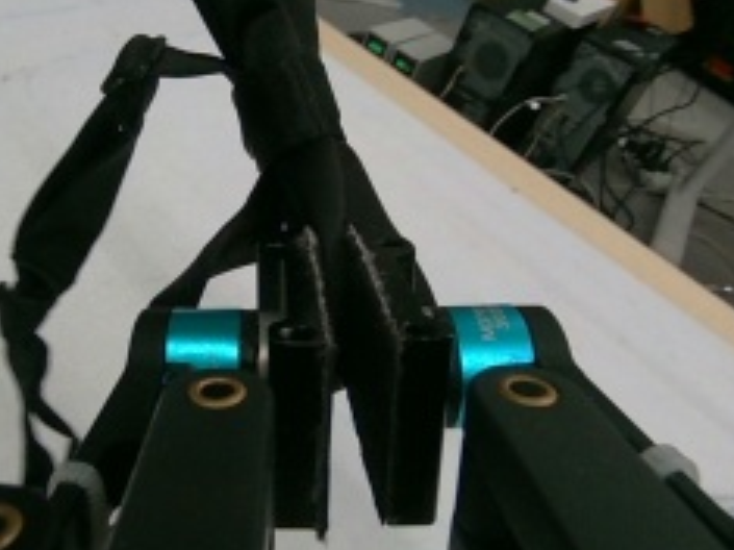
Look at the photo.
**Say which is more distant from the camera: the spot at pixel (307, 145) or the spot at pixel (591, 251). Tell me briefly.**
The spot at pixel (591, 251), by depth.

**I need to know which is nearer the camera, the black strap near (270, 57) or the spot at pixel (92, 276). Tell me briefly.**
Looks like the black strap near (270, 57).

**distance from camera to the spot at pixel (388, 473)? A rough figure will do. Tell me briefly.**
The spot at pixel (388, 473) sits about 3 inches away.

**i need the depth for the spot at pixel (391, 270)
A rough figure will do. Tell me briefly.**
Estimated at 4 inches.

